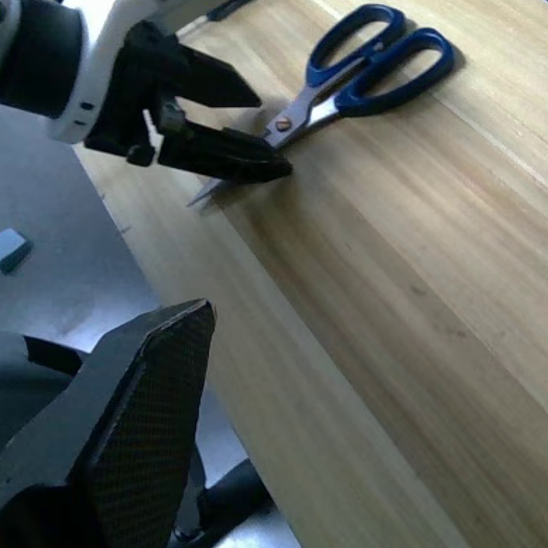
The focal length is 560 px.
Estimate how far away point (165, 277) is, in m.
0.297
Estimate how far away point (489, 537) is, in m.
0.204
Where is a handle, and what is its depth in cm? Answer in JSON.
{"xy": [367, 14], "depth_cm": 35.9}
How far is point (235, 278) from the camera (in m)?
0.284
